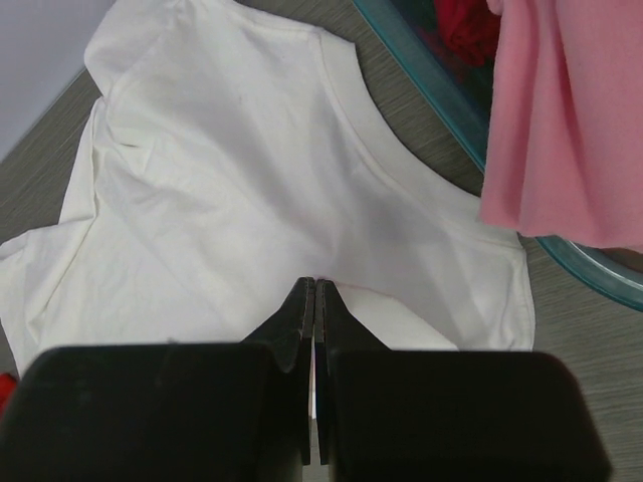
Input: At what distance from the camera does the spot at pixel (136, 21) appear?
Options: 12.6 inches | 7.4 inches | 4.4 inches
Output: 12.6 inches
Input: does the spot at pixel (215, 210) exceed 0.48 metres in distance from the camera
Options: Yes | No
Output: No
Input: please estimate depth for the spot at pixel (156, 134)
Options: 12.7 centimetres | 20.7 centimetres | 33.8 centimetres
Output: 33.8 centimetres
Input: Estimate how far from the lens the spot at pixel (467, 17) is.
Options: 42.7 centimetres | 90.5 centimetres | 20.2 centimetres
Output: 20.2 centimetres
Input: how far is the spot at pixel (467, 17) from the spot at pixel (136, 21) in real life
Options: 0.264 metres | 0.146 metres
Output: 0.264 metres
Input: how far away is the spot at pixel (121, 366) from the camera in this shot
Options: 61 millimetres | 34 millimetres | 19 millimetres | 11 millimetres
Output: 34 millimetres
